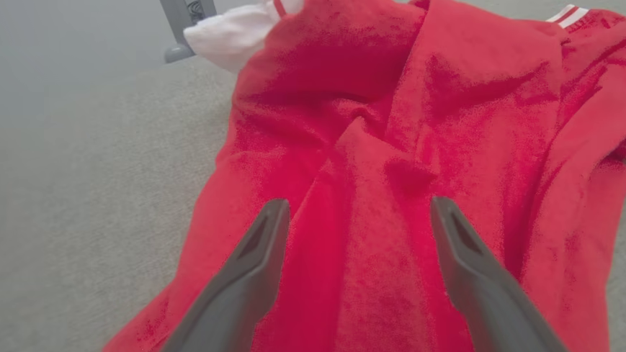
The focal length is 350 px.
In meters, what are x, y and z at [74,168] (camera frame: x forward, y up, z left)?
(0.215, 0.004, 0.131)

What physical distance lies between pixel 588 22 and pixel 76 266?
1.107ft

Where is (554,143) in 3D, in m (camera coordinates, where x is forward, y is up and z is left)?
(0.158, 0.015, -0.116)

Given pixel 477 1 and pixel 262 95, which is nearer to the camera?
pixel 262 95

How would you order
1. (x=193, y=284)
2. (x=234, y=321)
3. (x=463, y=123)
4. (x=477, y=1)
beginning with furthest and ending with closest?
(x=477, y=1) → (x=463, y=123) → (x=193, y=284) → (x=234, y=321)

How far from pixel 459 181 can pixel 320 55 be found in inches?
3.30

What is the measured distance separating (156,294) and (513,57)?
197mm

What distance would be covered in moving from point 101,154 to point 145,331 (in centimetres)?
12.3

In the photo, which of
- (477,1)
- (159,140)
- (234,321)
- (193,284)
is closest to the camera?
(234,321)

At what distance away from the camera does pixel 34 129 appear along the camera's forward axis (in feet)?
0.81

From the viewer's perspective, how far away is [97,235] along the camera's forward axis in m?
0.18

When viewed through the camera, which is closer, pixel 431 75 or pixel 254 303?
pixel 254 303

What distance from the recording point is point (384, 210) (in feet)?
0.43

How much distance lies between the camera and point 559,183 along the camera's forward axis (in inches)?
5.30

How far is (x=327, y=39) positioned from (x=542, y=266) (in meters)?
0.12

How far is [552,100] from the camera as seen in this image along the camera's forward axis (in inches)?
6.90

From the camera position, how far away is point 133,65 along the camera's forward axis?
0.54 metres

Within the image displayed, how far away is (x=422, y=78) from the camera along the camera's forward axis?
0.15 metres

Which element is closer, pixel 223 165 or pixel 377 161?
pixel 377 161

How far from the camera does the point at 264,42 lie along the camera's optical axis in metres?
0.16

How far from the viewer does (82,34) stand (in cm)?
48.6

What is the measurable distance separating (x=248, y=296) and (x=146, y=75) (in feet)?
0.86

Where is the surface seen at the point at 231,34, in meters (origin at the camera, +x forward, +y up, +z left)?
(0.162, 0.063, 0.036)
